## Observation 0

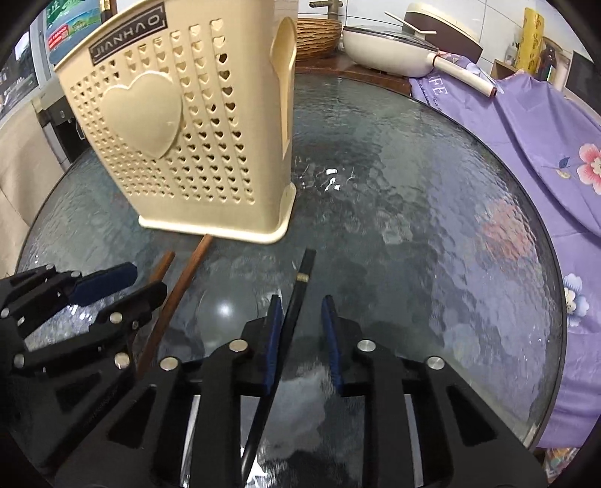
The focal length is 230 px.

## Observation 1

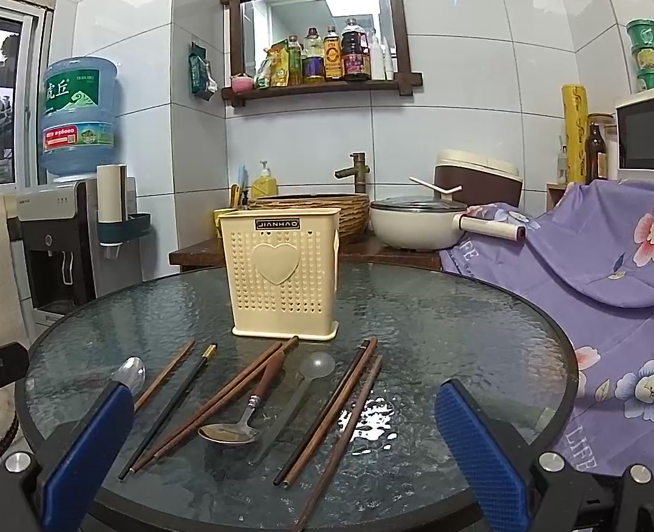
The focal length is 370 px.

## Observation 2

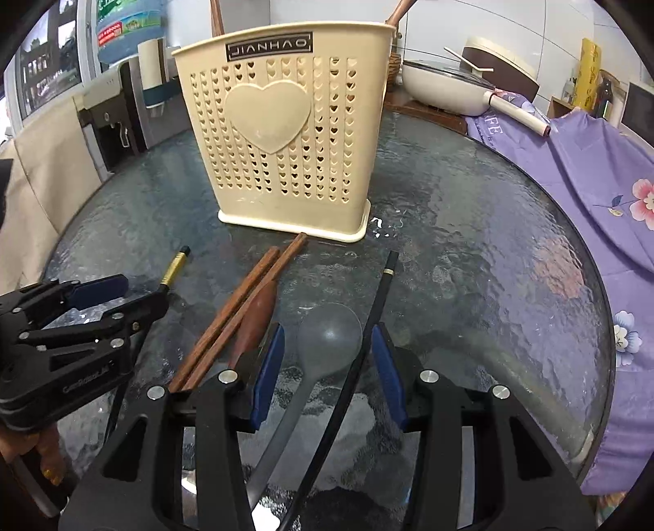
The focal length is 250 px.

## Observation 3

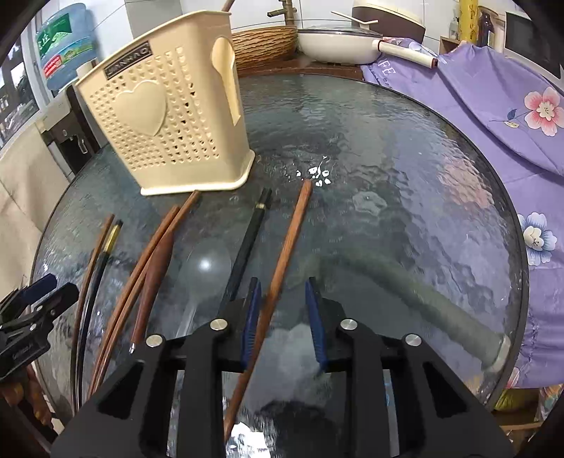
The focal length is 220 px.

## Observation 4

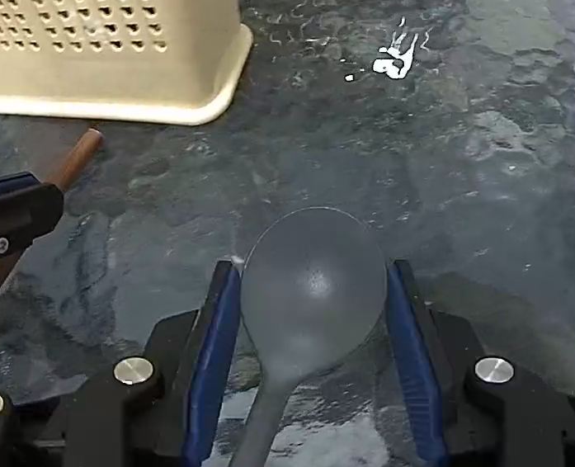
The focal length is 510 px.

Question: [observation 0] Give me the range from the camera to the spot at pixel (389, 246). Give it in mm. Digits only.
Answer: 157

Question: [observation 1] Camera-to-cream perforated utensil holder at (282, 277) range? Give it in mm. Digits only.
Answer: 443

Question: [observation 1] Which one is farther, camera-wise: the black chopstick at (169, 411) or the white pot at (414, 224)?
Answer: white pot

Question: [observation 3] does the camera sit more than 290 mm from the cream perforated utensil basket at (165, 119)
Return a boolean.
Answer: False

